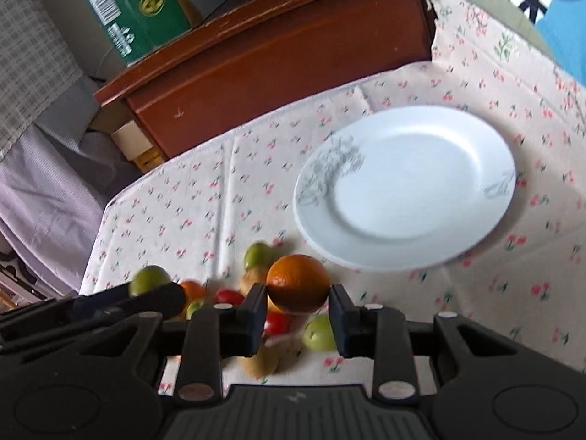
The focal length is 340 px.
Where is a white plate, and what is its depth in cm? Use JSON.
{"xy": [406, 187], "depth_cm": 29.3}
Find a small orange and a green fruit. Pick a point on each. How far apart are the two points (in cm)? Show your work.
Small orange: pixel (296, 282), depth ≈ 13.7 cm
Green fruit: pixel (319, 334), depth ≈ 21.3 cm
Difference in the image plane ≈ 5.4 cm
Depth difference = 21.3 − 13.7 = 7.6 cm
Distance = √(difference in the image plane² + depth difference²) = √(5.4² + 7.6²) = 9.3 cm
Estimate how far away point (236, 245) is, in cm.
33.4
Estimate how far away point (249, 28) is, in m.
0.377
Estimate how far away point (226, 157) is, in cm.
45.4
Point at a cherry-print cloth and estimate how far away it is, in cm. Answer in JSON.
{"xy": [569, 276], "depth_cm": 17.5}
